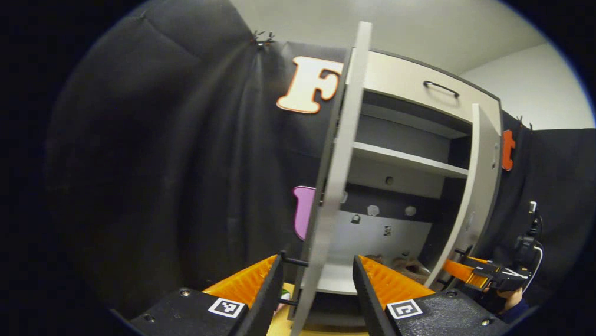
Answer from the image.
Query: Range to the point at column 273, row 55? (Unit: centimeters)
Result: 85.3 cm
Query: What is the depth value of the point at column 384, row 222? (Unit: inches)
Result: 24.9 in
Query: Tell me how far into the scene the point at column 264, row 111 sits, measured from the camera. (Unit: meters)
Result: 0.798 m
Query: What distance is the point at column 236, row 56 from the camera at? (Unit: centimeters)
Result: 73.1 cm
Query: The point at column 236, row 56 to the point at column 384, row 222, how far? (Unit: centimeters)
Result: 106.0 cm
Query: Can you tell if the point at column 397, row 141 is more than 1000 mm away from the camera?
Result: no
